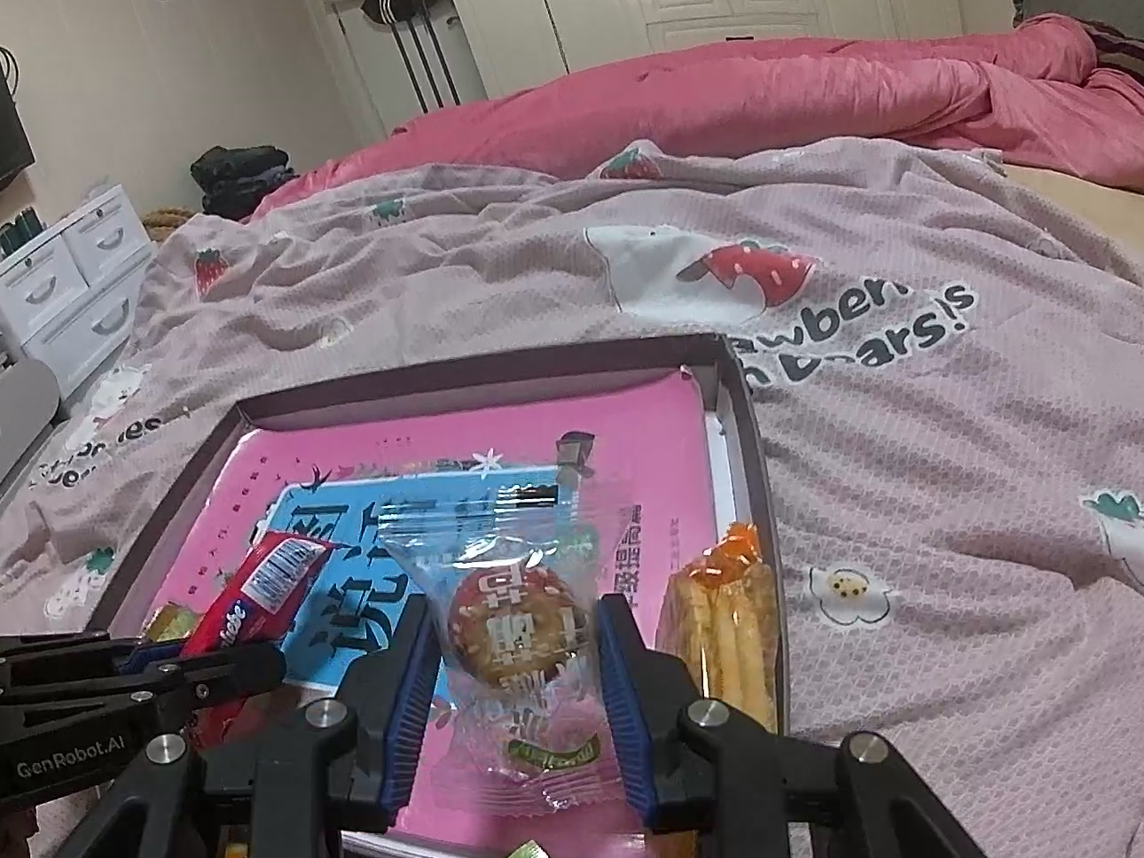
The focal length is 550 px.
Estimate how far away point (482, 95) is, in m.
2.594
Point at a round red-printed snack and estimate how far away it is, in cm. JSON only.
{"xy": [513, 619], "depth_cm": 11.4}
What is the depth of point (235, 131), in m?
1.897
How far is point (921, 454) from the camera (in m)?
0.176
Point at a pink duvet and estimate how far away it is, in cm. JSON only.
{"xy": [715, 87], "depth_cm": 51.7}
